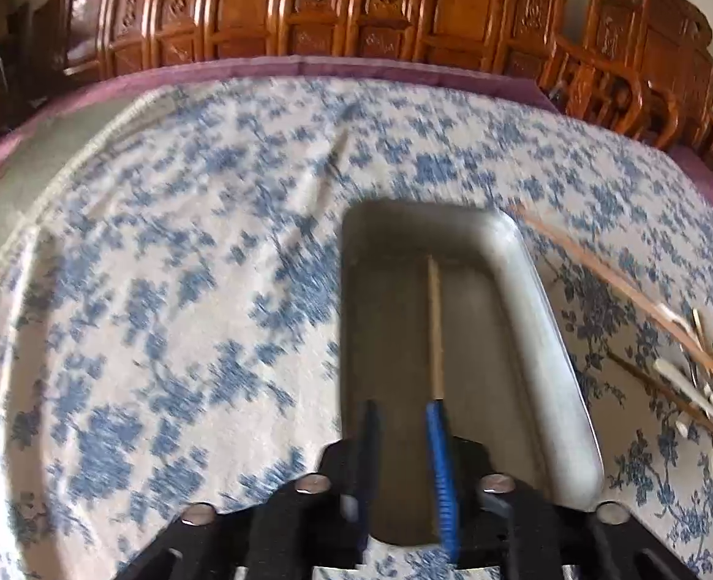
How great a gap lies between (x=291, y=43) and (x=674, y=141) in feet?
3.782

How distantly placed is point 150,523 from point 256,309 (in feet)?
0.510

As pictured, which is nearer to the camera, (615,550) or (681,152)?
(615,550)

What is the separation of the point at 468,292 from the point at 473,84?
94.3 centimetres

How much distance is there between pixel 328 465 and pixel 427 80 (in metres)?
1.072

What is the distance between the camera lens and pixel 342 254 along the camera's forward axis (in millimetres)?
219

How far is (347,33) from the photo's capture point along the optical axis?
3.312 feet

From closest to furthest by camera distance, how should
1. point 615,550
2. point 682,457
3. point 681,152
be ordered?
point 615,550 → point 682,457 → point 681,152

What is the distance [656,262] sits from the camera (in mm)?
323

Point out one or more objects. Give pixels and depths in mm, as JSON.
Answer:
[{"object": "grey metal tray", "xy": [535, 318], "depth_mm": 209}, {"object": "pale chopstick", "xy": [435, 330], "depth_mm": 247}, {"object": "brown patterned chopstick", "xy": [641, 302], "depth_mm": 277}]

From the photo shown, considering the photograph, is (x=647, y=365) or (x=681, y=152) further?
(x=681, y=152)

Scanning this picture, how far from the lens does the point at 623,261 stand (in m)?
0.316

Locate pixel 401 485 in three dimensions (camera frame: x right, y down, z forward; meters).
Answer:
(0.022, 0.104, 0.181)

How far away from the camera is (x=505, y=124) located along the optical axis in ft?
1.644

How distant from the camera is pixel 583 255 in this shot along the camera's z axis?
12.28 inches

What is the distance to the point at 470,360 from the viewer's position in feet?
0.765

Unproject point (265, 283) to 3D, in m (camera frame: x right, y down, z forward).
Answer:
(-0.066, -0.005, 0.269)

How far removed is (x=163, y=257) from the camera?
0.927ft
